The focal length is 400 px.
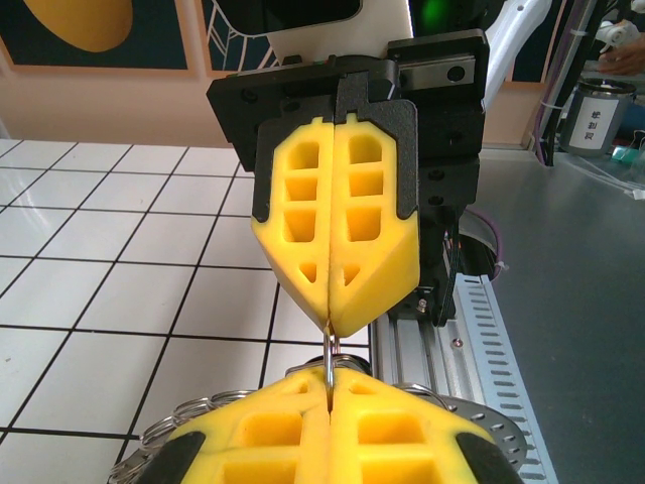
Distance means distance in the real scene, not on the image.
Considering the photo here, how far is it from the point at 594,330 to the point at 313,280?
0.414 metres

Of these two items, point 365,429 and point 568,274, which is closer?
point 365,429

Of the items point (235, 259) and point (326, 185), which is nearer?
point (326, 185)

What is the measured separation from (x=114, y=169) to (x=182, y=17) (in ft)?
0.868

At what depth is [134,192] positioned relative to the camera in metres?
0.584

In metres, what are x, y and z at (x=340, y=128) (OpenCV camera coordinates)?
(0.006, -0.037, 0.127)

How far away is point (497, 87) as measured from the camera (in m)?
0.381

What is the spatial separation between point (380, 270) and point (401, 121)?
1.86 inches

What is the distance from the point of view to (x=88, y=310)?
16.44 inches

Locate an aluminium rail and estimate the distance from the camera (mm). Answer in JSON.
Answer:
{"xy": [474, 344], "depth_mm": 392}

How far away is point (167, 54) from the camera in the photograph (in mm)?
662

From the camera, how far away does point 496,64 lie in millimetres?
364

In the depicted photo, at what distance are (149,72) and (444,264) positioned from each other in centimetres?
58.6

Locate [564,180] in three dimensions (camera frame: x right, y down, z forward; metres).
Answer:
(0.386, -0.100, 0.625)

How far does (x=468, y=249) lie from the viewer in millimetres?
502

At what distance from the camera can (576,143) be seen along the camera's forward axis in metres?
0.665

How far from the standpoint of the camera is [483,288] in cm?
44.9

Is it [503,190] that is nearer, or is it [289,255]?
[289,255]
